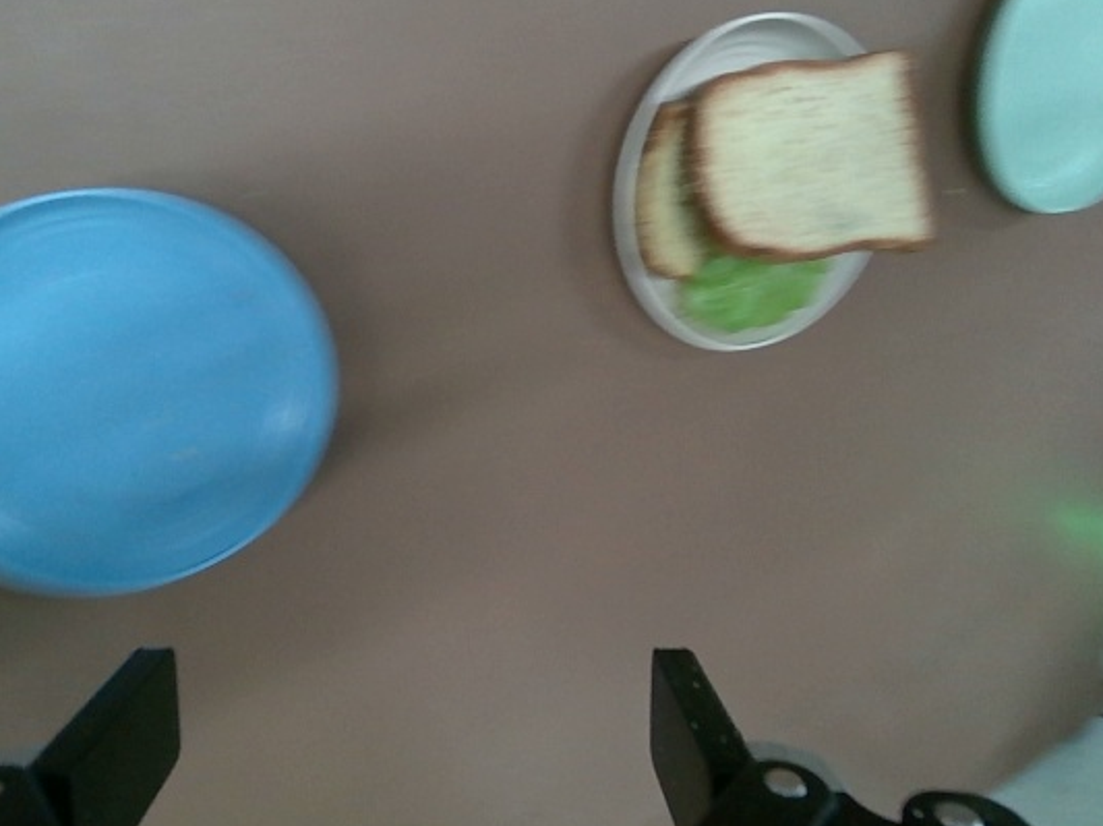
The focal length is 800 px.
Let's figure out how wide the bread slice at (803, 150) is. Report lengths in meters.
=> 0.136 m
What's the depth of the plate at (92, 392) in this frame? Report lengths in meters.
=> 0.388 m
